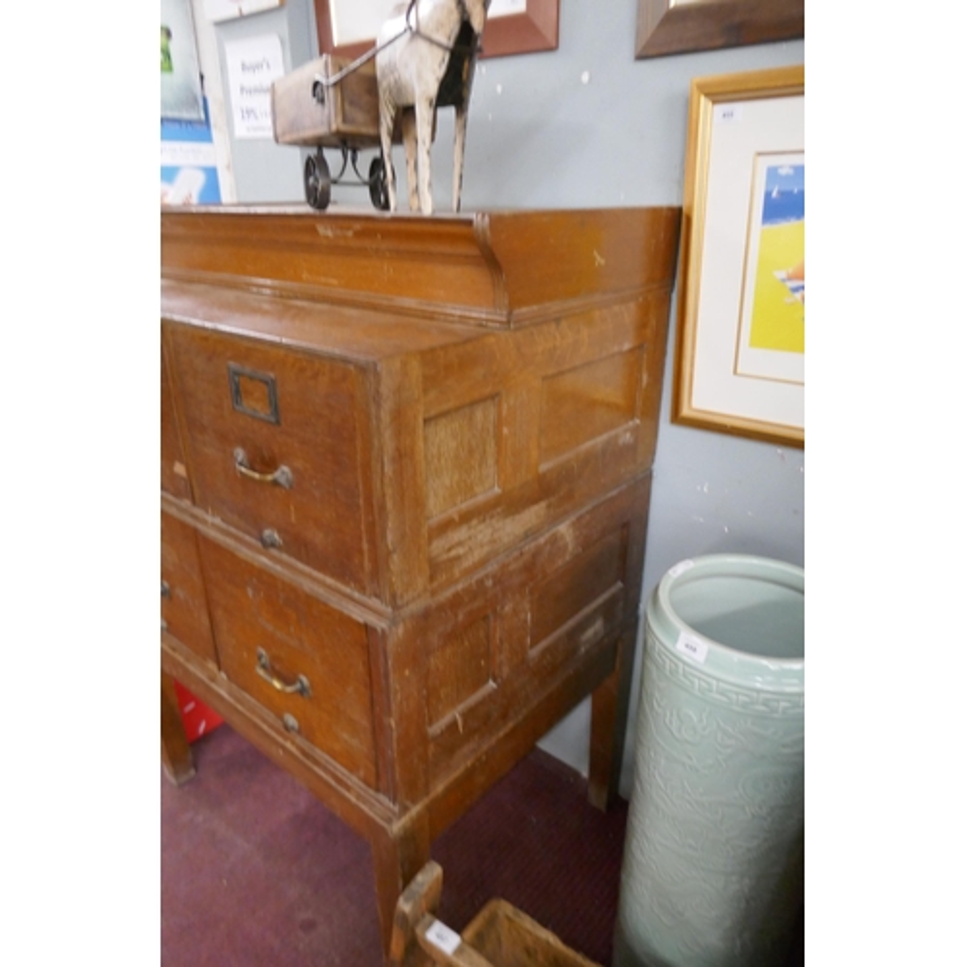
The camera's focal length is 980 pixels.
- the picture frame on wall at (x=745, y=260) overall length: 0.62 m
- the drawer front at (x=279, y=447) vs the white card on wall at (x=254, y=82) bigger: the drawer front
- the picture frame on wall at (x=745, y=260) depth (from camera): 1.70 m
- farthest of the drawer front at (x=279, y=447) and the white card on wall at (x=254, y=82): the white card on wall
